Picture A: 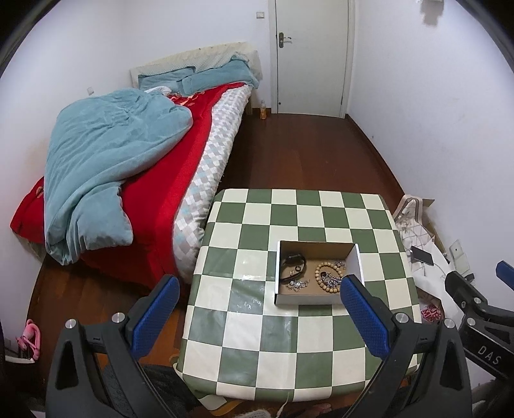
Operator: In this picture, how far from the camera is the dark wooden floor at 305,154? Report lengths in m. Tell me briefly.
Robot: Depth: 1.56 m.
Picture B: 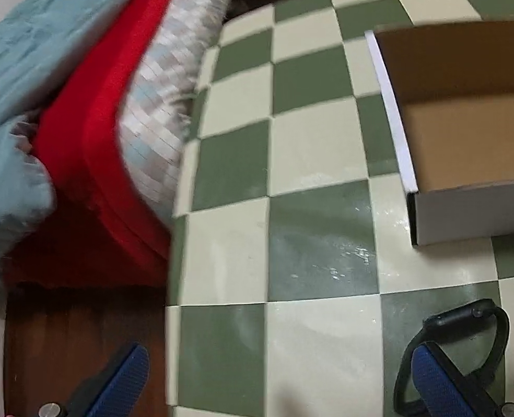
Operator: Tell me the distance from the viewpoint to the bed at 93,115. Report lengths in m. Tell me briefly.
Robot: Estimated at 0.36 m.
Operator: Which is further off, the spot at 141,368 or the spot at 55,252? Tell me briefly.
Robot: The spot at 55,252, by depth.
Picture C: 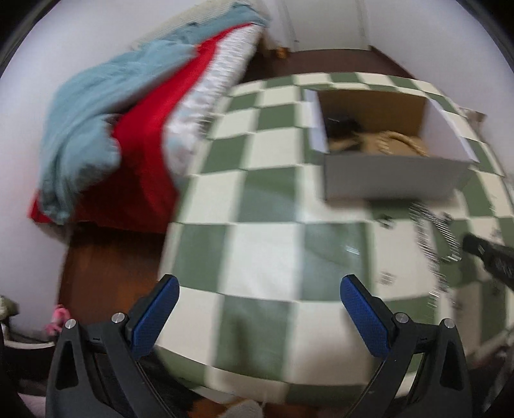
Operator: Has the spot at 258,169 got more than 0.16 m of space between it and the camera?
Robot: yes
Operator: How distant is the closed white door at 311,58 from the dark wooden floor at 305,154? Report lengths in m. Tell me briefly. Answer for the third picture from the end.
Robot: Roughly 1.26 m in a straight line.
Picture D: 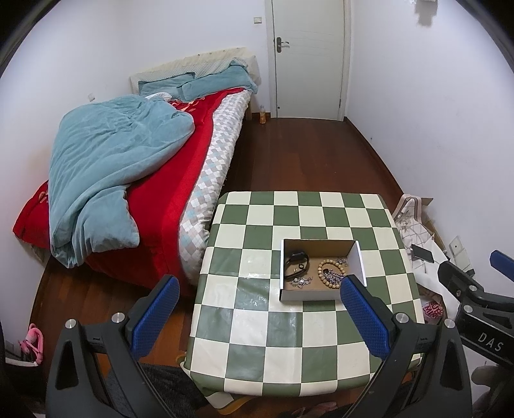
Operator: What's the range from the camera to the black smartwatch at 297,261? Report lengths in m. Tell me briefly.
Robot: The black smartwatch at 297,261 sits about 0.47 m away.
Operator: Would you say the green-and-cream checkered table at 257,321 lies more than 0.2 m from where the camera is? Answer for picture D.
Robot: yes
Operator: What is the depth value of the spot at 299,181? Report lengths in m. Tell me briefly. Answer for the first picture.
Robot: 1.34 m or so.
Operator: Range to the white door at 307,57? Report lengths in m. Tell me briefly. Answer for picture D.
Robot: The white door at 307,57 sits about 1.61 m away.
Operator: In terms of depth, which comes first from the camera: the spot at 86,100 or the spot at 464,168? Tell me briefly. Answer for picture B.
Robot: The spot at 464,168.
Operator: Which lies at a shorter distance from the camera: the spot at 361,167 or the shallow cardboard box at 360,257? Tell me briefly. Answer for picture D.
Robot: The shallow cardboard box at 360,257 sits closer.
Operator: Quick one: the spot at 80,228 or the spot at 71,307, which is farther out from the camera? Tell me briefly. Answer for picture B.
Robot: the spot at 71,307
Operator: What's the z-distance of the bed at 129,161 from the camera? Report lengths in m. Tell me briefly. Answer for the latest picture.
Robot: Looks like 0.59 m.
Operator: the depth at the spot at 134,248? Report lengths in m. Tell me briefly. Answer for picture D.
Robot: It's roughly 0.54 m from the lens.
